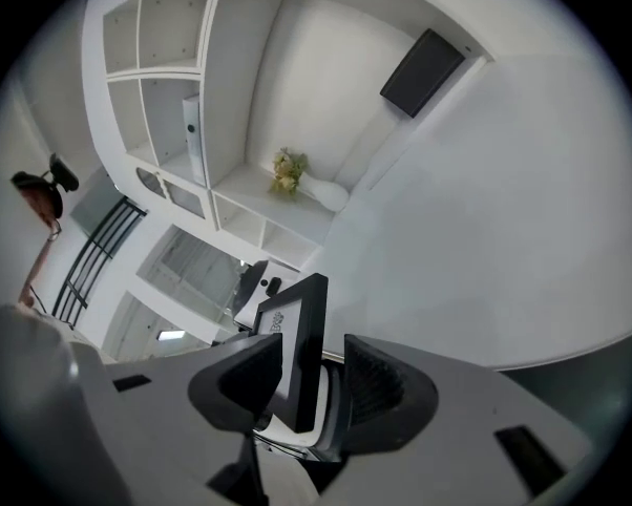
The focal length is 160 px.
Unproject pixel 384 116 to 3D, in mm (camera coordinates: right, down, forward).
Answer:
(212, -423, 381)

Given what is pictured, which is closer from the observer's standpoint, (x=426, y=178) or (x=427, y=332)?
(x=427, y=332)

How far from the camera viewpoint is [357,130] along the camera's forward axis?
449 millimetres

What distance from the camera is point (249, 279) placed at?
1.058m

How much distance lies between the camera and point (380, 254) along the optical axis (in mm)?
225

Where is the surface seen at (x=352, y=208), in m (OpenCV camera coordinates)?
(0.115, -0.142, 0.490)

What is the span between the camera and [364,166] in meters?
0.536

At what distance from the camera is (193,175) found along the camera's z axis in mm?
527

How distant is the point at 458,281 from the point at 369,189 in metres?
0.371

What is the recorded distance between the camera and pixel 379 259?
221 mm

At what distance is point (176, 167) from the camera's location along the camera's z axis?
510 millimetres

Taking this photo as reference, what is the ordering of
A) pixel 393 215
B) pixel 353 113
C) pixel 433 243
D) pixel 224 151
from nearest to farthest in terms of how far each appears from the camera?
pixel 433 243 → pixel 393 215 → pixel 353 113 → pixel 224 151

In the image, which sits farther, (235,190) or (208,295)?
(208,295)

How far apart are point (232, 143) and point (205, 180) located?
0.177m

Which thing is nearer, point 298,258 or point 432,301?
point 432,301

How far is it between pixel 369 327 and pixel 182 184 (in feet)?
2.687

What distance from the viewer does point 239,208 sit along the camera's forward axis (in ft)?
2.806

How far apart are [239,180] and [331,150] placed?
0.396 metres

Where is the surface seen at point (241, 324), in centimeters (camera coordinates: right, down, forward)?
(-56.6, 54.9, 108.3)

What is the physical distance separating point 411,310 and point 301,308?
3.95 inches

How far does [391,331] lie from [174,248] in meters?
2.935

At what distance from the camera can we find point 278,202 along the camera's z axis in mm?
637

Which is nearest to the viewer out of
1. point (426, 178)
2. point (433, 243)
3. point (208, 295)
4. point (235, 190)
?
point (433, 243)
